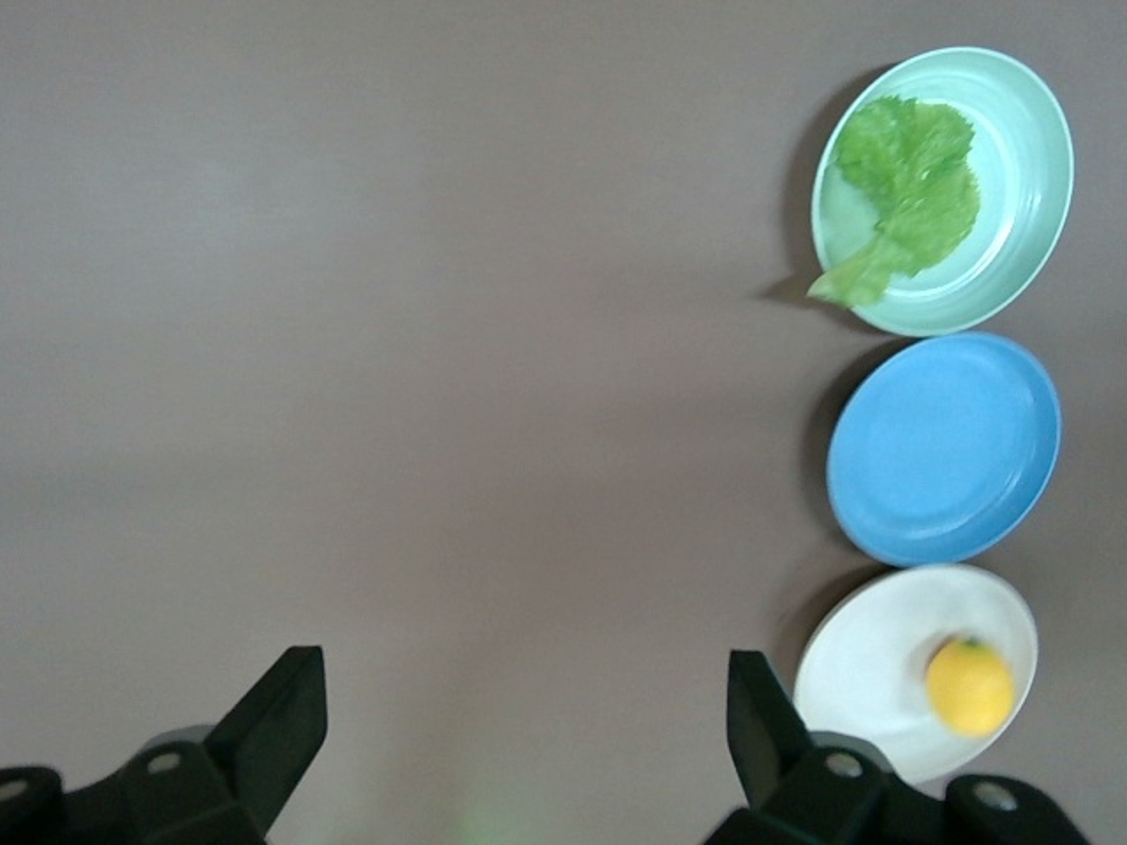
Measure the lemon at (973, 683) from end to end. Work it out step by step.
Actual span: about 7.8 cm
Edges: (939, 718), (1001, 656)
Span in pixels = sqrt((1001 - 939)^2 + (718 - 656)^2) = 88 px
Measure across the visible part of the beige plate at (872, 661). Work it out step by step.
Actual span: about 19.5 cm
Edges: (830, 613), (1017, 714)
Span in pixels = sqrt((1017 - 830)^2 + (714 - 613)^2) = 213 px
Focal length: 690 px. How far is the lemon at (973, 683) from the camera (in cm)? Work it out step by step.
Depth = focal length * actual span / span in pixels = 690 * 7.8 / 88 = 61.2 cm
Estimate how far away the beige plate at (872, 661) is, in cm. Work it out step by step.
Depth = focal length * actual span / span in pixels = 690 * 19.5 / 213 = 63.2 cm
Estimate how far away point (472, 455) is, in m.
0.53
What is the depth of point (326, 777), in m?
0.60
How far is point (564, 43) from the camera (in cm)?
45.9
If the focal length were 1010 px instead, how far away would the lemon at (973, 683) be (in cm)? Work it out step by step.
Depth = focal length * actual span / span in pixels = 1010 * 7.8 / 88 = 89.5 cm
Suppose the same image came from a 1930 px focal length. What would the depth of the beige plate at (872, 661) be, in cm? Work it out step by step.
Depth = focal length * actual span / span in pixels = 1930 * 19.5 / 213 = 176.7 cm
